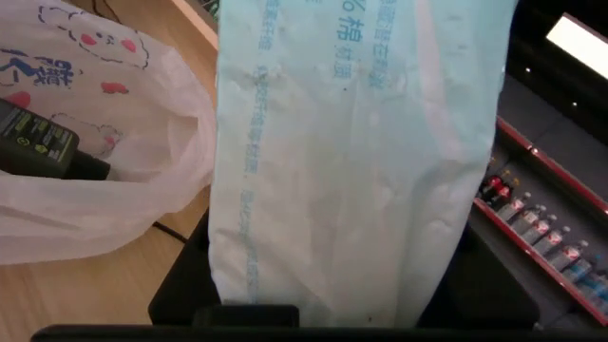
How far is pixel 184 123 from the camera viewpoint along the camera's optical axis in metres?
0.368

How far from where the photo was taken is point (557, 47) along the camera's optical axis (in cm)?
259.2

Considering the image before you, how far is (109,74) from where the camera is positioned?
0.349 meters

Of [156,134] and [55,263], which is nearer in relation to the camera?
[55,263]

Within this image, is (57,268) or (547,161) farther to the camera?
(547,161)

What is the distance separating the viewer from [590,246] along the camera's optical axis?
1.712 metres

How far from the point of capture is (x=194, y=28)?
25.53 inches

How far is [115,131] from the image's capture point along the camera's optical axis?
1.264ft

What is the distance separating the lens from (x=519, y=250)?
175.1 centimetres

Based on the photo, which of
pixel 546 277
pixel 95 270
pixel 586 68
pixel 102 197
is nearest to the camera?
pixel 102 197

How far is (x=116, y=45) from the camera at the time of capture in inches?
12.25

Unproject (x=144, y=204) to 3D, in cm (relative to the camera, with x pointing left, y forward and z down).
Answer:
(11.9, 23.2, 2.4)

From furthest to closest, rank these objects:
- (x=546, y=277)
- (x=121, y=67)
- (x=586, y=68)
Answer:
(x=586, y=68) → (x=546, y=277) → (x=121, y=67)

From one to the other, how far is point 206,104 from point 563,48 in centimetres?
332.9

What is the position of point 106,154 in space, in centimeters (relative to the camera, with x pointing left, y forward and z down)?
(22.9, 35.9, -2.1)

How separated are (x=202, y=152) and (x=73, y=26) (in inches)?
6.63

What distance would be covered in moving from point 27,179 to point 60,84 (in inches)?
8.43

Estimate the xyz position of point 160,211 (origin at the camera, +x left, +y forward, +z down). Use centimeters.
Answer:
(11.2, 24.3, 3.0)

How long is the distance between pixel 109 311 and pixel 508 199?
1955 mm

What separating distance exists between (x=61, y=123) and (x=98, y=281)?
0.678ft

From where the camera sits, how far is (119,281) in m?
0.264

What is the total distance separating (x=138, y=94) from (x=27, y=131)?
0.129 m

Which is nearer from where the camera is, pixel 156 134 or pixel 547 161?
pixel 156 134
